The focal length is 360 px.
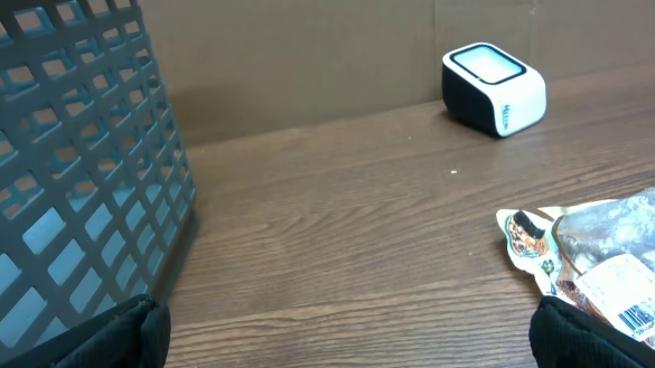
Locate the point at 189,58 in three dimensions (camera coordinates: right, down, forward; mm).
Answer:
(-211, -192, 563)

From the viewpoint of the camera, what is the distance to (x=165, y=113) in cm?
35.1

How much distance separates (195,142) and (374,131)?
313 millimetres

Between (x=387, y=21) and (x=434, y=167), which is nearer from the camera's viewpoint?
(x=434, y=167)

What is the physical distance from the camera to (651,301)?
209mm

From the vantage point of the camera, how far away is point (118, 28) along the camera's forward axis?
0.29 metres

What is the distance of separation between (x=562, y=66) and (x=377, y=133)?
0.32 m

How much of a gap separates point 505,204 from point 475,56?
22.8 cm

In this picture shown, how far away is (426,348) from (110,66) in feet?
0.99

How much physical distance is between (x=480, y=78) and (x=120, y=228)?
0.42 m

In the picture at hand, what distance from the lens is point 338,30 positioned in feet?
1.77

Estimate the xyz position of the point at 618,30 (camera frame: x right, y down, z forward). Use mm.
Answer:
(442, -233, 537)

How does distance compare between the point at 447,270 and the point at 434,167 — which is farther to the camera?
the point at 434,167

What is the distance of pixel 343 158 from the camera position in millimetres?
492

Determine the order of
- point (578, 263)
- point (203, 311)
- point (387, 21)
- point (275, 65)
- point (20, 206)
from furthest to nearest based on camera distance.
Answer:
point (275, 65) > point (387, 21) > point (203, 311) > point (578, 263) > point (20, 206)

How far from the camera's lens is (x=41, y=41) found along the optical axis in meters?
0.21

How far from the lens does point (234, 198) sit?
458mm

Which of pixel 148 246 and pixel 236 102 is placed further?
pixel 236 102

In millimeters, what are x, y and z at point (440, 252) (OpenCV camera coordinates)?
(99, 60, 316)

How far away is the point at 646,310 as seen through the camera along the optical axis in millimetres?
207

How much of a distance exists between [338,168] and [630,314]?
32.6 centimetres

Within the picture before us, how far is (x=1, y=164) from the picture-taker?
173mm

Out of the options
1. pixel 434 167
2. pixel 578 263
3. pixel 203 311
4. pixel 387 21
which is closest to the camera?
pixel 578 263
